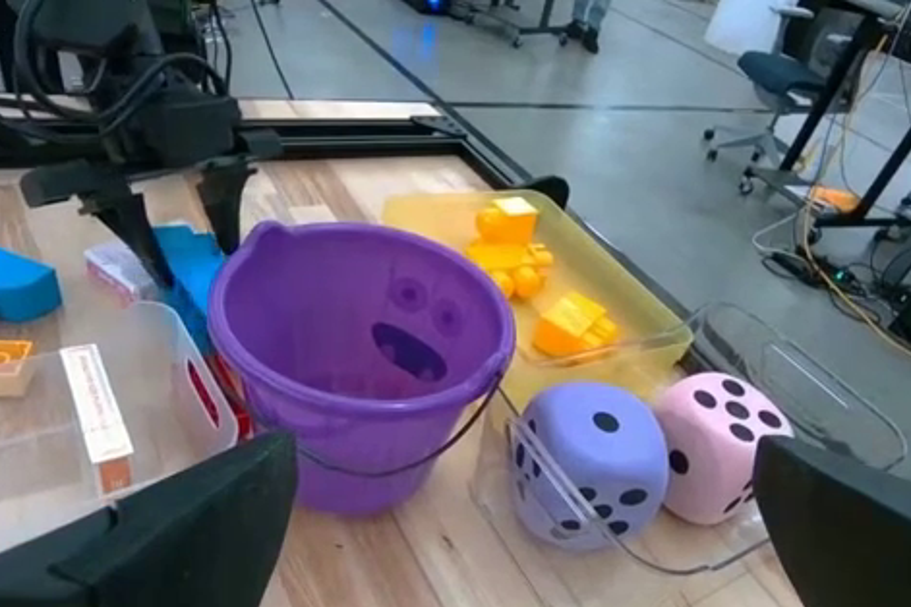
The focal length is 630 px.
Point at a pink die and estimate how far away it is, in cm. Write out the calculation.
Pixel: (716, 414)
Opposite edges: (669, 507), (745, 384)
Size in the image = √((745 - 669)² + (507 - 384)²) = 145 px
Physical size ≈ 10.4 cm
Distance from the camera = focal length · physical size / size in the image = 630 · 10.4 / 145 = 45.2 cm
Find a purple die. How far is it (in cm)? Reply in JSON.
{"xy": [592, 424], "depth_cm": 38.7}
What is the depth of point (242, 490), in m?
0.09
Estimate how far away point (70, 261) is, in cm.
52.0
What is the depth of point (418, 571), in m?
0.38
